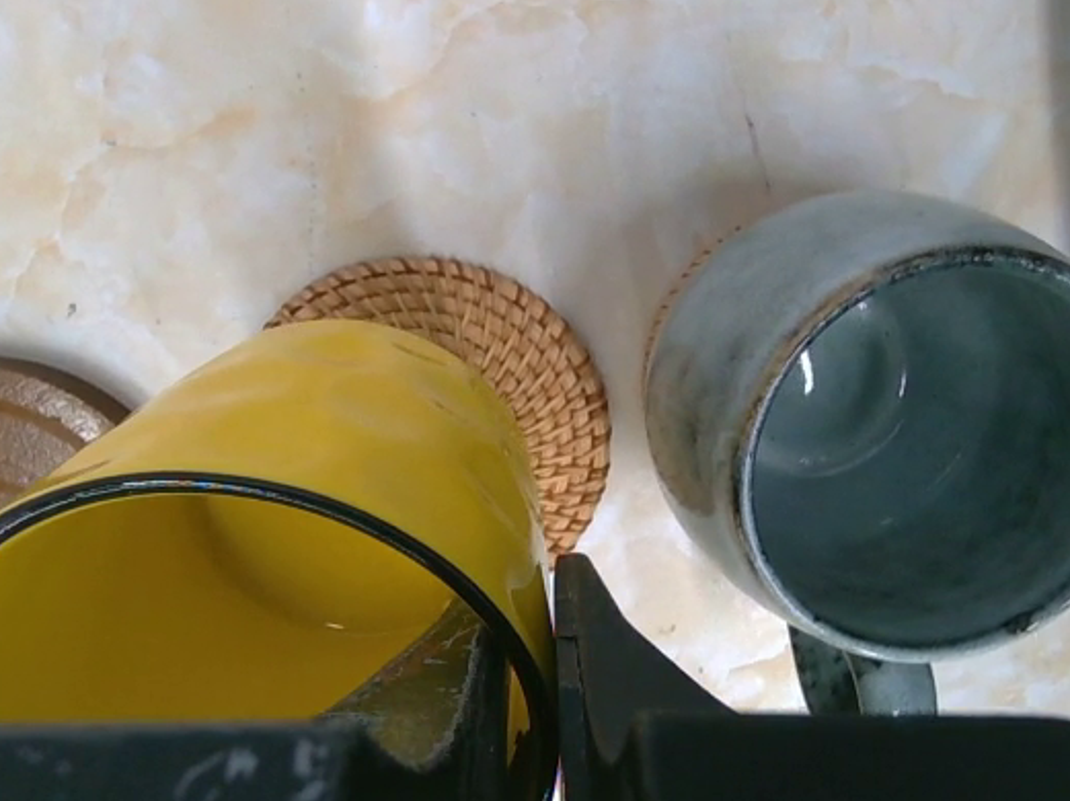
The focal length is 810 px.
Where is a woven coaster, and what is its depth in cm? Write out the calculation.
Position in the image: (500, 352)
Opposite edges: (347, 267), (607, 477)
Apparent span = sqrt((607 - 347)**2 + (477 - 267)**2) = 334 px
Physical span ~ 9.4 cm
Depth = focal length * physical span / apparent span = 810 * 9.4 / 334 = 22.8 cm
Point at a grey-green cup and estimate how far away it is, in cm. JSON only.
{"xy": [910, 444], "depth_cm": 21.3}
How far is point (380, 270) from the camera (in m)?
0.217
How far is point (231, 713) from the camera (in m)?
0.150
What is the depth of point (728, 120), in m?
0.213
